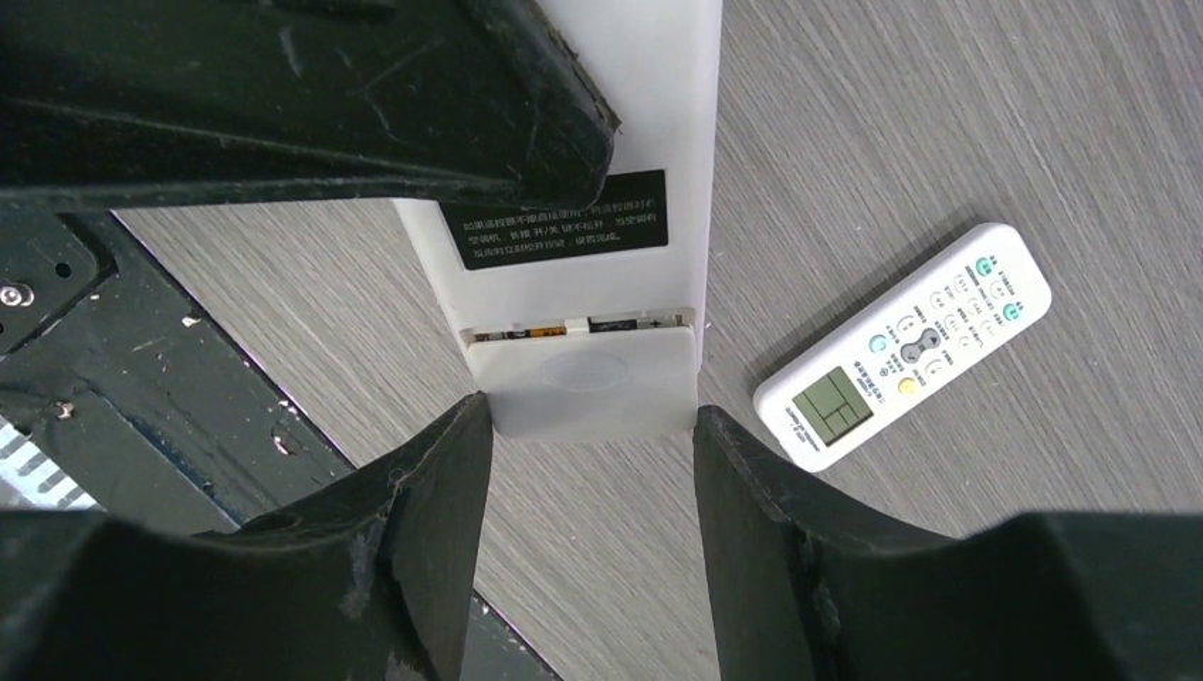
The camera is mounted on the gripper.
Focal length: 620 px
Query: Width of the display greater than 4.5cm? Format: JSON
Result: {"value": false}
Query: Looking at this picture, how long is the remote control? I need it in centimeters. No need to be exact. Format: JSON
Result: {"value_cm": 13}
Query: In this picture, how far from the camera is the black label? I need it in centimeters. No need to be exact. Format: JSON
Result: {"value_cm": 11}
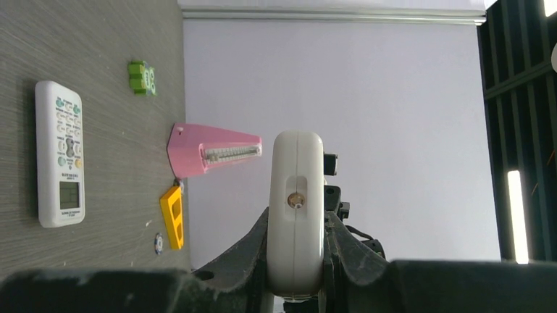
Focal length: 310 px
Query: In this picture, how far from the camera is the remote control located at (x=58, y=101)? I need it in centimeters. No need to be exact. Format: JSON
Result: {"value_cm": 28}
